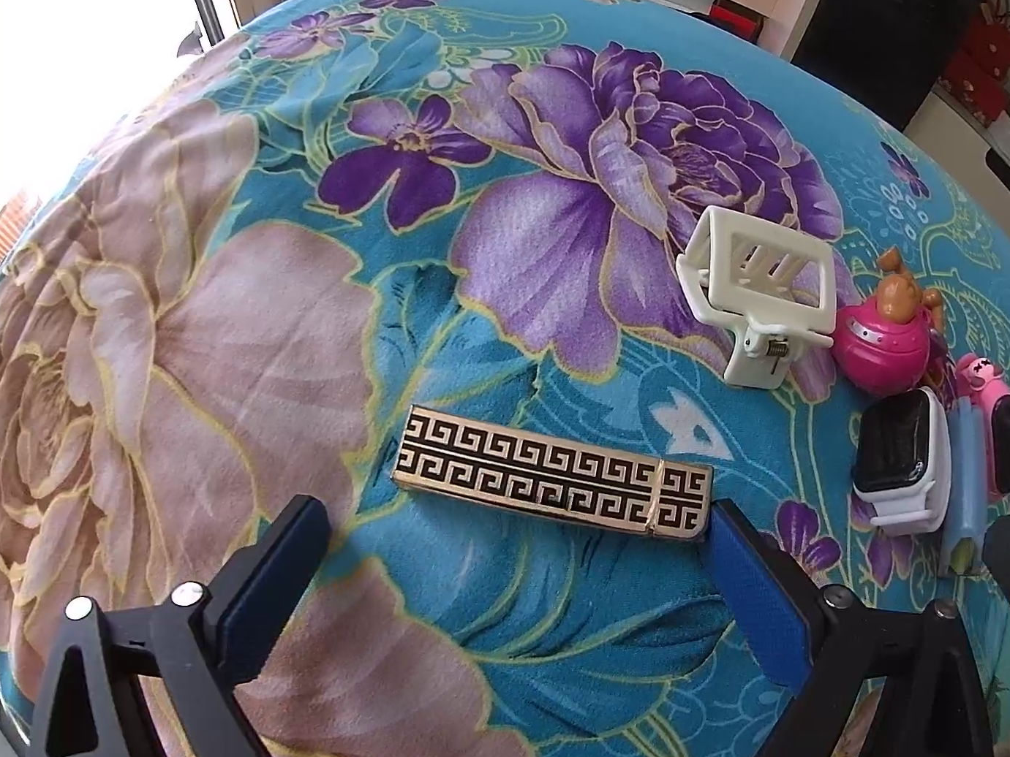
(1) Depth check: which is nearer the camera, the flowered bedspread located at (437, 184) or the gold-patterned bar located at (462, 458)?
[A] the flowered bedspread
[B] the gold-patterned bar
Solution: [B] the gold-patterned bar
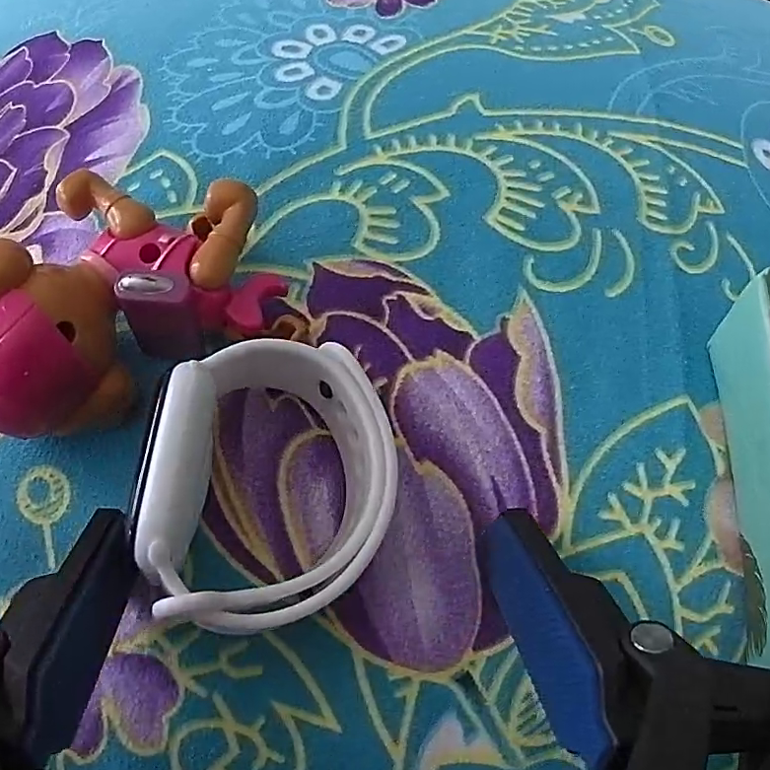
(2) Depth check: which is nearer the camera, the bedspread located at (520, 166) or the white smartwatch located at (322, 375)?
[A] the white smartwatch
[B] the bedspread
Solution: [A] the white smartwatch
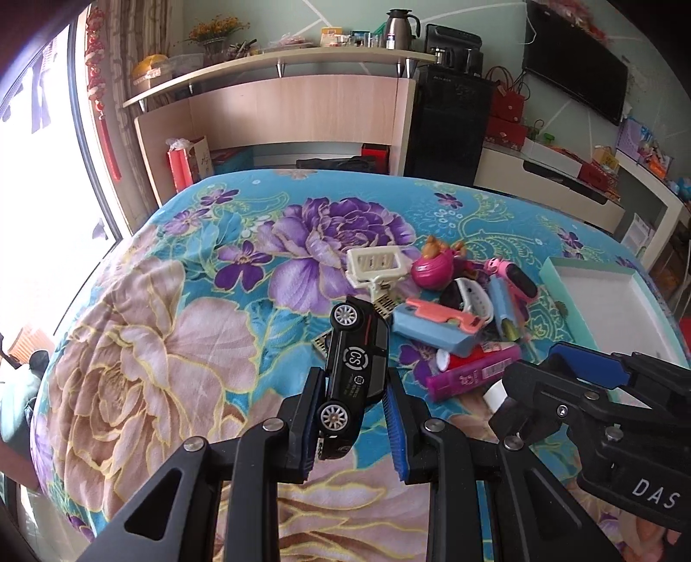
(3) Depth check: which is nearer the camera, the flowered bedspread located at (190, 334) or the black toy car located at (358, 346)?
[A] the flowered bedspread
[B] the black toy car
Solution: [B] the black toy car
